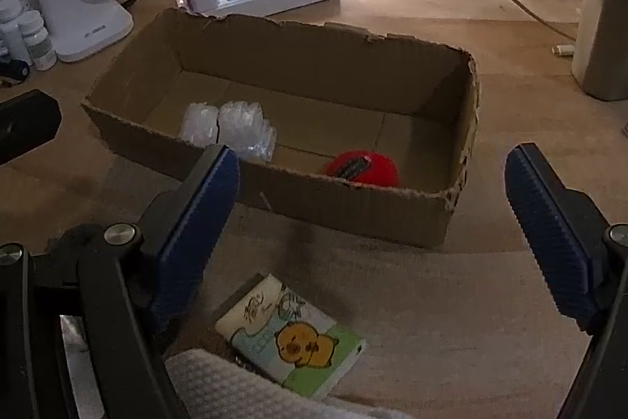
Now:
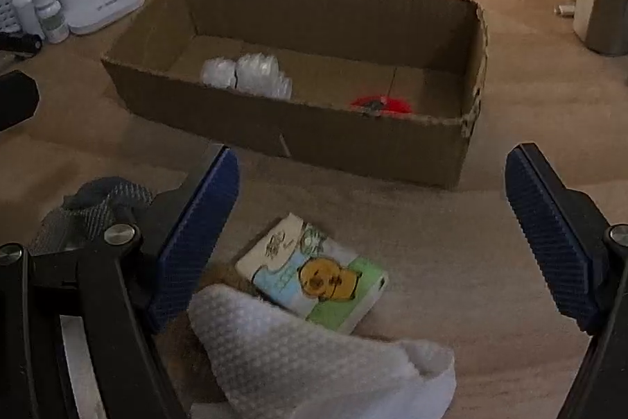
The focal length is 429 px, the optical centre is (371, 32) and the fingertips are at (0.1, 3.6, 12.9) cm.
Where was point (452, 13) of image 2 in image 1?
[444, 63]
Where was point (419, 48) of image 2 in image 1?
[408, 97]
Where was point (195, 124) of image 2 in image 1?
[176, 173]
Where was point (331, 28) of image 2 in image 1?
[318, 74]
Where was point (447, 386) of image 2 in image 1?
out of view
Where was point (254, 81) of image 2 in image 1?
[236, 132]
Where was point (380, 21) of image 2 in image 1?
[368, 68]
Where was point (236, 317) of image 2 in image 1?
[213, 381]
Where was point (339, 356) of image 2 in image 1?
out of view
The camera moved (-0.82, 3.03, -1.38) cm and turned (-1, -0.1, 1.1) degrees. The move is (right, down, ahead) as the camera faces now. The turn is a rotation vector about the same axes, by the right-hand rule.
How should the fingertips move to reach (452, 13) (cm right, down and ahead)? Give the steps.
Same point in image 1: (444, 63)
Lens distortion: small
With the camera's turn undone = (444, 63) rotated by (1, 0.1, -1.1) degrees = (445, 54)
Shift in y = 54 - 13 = 41 px
Pixels from centre = 54 - 32 = 22 px
Depth = (focal length * move down - pixels from centre * move ahead) / shift = (429 * 3.03 - 22 * (-1.38)) / 41 = (1299.87 - (-30.36)) / 41 = 1330.23 / 41 = 32.4 cm
Right of the camera ≈ 6.3 cm
Down from the camera ≈ -1.4 cm
Offset = (right, down, depth) - fingertips = (6.3, -1.4, 32.4) - (0.1, 3.6, 12.9) = (6.2, -5.0, 19.5) cm
Would the fingertips close on that exact spot? no
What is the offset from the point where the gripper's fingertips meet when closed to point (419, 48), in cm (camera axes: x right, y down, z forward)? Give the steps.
Same point in image 1: (408, 97)
Lens distortion: small
With the camera's turn undone = (408, 97) rotated by (1, 0.1, -1.1) degrees = (410, 89)
Shift in y = 89 - 48 = 41 px
Pixels from centre = 89 - 32 = 57 px
Depth = (focal length * move down - pixels from centre * move ahead) / shift = (429 * 3.03 - 57 * (-1.38)) / 41 = (1299.87 - (-78.66)) / 41 = 1378.53 / 41 = 33.6 cm
Right of the camera = (x - centre x) * depth / focal length = (419 - 371) * 33.6 / 429 = 3.8 cm
Down from the camera = (y - centre y) * depth / focal length = (48 - 32) * 33.6 / 429 = 1.3 cm
Offset = (right, down, depth) - fingertips = (3.8, 1.3, 33.6) - (0.1, 3.6, 12.9) = (3.7, -2.3, 20.7) cm
Would the fingertips close on that exact spot? no
